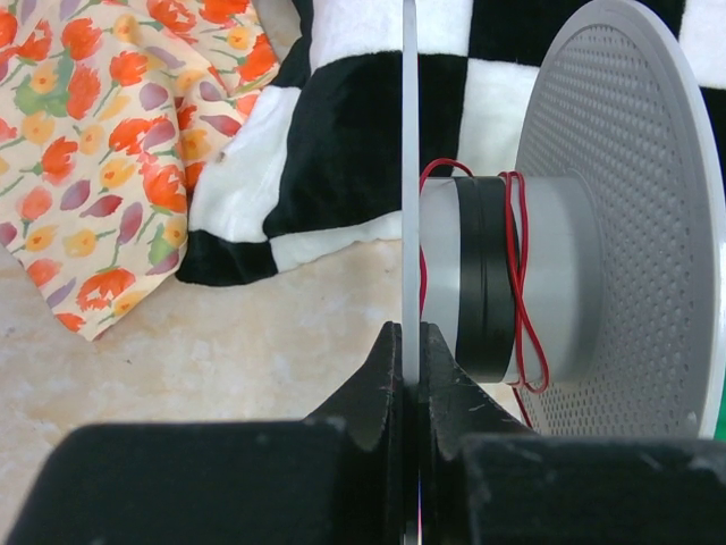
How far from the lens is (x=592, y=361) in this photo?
15.6 cm

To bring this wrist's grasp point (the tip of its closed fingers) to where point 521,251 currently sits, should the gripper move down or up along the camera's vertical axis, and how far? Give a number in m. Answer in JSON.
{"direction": "up", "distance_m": 0.026}

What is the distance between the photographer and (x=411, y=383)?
0.342 ft

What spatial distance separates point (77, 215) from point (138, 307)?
0.293 ft

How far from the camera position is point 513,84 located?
1.063 feet

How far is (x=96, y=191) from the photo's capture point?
42.0 centimetres

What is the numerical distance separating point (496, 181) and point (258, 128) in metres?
0.300

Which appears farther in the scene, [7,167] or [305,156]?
[7,167]

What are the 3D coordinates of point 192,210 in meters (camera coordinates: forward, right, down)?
(0.423, -0.140, -0.051)

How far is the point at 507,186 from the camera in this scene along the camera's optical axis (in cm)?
16.5

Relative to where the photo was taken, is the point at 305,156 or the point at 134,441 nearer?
the point at 134,441

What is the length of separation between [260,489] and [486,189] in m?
0.149

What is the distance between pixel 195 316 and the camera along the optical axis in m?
0.425

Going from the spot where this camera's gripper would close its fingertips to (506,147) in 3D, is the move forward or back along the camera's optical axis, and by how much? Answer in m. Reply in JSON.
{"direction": "forward", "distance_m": 0.197}

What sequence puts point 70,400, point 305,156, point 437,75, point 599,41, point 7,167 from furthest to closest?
point 7,167
point 70,400
point 305,156
point 437,75
point 599,41

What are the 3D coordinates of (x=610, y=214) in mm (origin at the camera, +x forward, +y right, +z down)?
(147, 78, -19)

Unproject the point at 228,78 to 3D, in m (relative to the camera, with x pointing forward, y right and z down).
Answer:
(0.488, -0.129, -0.187)

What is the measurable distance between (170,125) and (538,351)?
372mm

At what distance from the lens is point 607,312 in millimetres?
149

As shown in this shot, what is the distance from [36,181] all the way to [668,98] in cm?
47.2

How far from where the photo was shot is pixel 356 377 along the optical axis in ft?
0.345

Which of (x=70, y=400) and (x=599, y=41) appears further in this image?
(x=70, y=400)

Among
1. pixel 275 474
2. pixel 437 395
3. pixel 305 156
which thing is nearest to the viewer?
pixel 275 474

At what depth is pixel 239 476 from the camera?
0.035 meters

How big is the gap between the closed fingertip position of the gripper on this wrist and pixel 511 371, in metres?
0.042

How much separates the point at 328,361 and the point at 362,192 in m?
0.149

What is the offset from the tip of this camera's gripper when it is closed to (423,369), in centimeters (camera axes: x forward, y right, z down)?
(-3.7, -0.2, 0.3)
